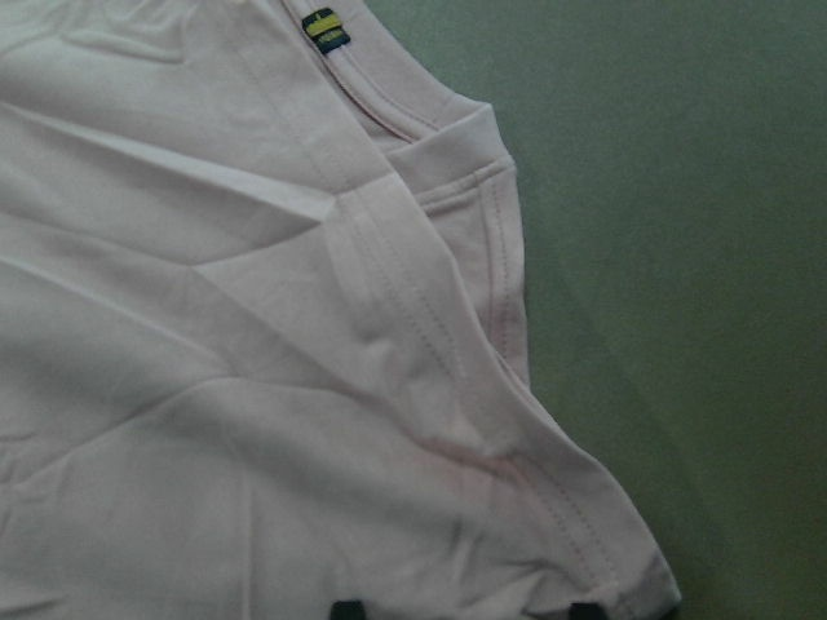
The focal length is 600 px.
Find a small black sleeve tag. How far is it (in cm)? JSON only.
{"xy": [323, 25], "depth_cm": 20.7}
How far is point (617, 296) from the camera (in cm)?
17.3
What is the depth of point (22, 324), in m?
0.18
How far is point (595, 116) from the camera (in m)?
0.19
